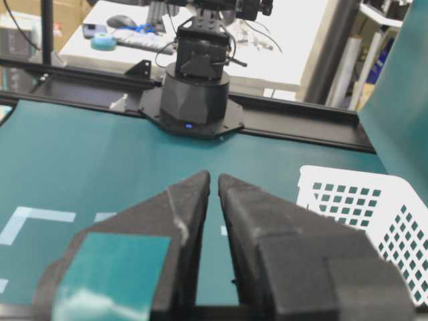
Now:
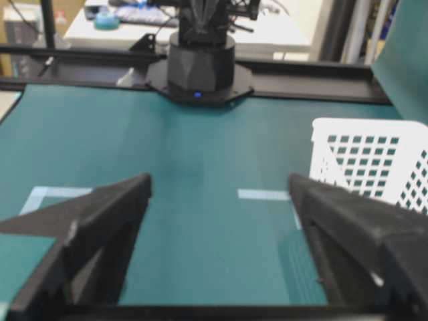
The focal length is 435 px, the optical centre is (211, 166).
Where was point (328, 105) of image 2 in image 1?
[314, 148]
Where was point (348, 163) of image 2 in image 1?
[331, 211]
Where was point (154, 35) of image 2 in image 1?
[150, 61]
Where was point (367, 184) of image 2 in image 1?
hidden
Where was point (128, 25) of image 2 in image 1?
[125, 47]
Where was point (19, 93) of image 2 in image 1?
[10, 109]
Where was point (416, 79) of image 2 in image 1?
[400, 131]
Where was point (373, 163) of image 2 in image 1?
[354, 213]
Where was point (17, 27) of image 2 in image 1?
[11, 34]
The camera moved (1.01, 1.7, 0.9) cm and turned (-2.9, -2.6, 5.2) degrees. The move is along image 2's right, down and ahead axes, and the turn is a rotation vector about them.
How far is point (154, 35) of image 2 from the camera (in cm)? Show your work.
Same point in image 1: (150, 61)
Lens distortion: small
Without the rotation = (150, 61) rotated by (2.9, 2.6, -5.2) degrees = (159, 43)
Shift in y = 43 - 35 = 8 px, too small to triangulate
Estimated depth ~ 93.7 cm
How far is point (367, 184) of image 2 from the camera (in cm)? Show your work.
Same point in image 1: hidden, so can't triangulate
Estimated depth ~ 60.9 cm
